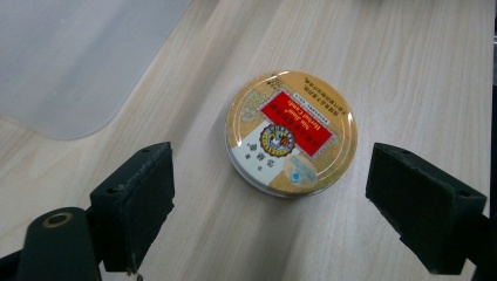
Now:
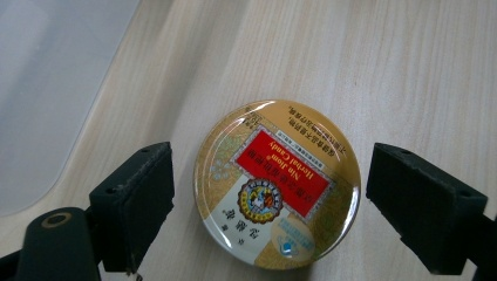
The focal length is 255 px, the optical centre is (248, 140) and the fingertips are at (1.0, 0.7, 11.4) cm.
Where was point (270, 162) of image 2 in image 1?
[287, 114]
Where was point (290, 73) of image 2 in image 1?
[305, 63]
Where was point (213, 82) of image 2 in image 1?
[244, 63]
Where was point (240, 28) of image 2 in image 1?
[269, 27]
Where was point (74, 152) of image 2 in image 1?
[128, 100]
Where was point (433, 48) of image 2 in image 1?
[421, 59]
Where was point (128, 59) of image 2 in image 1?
[179, 38]
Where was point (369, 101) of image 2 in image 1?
[368, 90]
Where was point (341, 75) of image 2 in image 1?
[347, 69]
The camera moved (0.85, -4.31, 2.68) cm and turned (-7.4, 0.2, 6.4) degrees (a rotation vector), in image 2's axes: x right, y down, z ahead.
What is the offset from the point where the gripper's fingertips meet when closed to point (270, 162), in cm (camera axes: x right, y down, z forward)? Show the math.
In image 1: (287, 114)
Lens distortion: small
Corrected for the turn = (287, 114) rotated by (7.4, -0.2, -6.4) degrees = (282, 76)
Shift in y = 76 - 162 = -86 px
Pixels from centre = 76 - 140 = -64 px
Depth = (focal length × move down - pixels from centre × move ahead) / shift = (255 × (-4.31) - (-64) × 2.68) / (-86) = (-1099.05 - (-171.52)) / (-86) = -927.53 / (-86) = 10.8 cm
Right of the camera = (x - centre x) × depth / focal length = (270 - 248) × 10.8 / 255 = 0.9 cm
Down from the camera = (y - centre y) × depth / focal length = (162 - 140) × 10.8 / 255 = 0.9 cm
Offset = (right, down, depth) - fingertips = (0.9, 0.9, 10.8) - (1.0, 0.7, 11.4) = (-0.1, 0.2, -0.6) cm
Between the fingers? yes
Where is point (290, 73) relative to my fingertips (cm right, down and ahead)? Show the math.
In image 1: (305, 63)
Lens distortion: small
Corrected for the turn = (305, 63) rotated by (7.4, -0.2, -6.4) degrees = (296, 19)
Shift in y = 19 - 73 = -54 px
Pixels from centre = 19 - 140 = -121 px
Depth = (focal length × move down - pixels from centre × move ahead) / shift = (255 × (-4.31) - (-121) × 2.68) / (-54) = (-1099.05 - (-324.28)) / (-54) = -774.77 / (-54) = 14.3 cm
Right of the camera = (x - centre x) × depth / focal length = (290 - 248) × 14.3 / 255 = 2.4 cm
Down from the camera = (y - centre y) × depth / focal length = (73 - 140) × 14.3 / 255 = -3.8 cm
Offset = (right, down, depth) - fingertips = (2.4, -3.8, 14.3) - (1.0, 0.7, 11.4) = (1.4, -4.5, 2.9) cm
Between the fingers? no
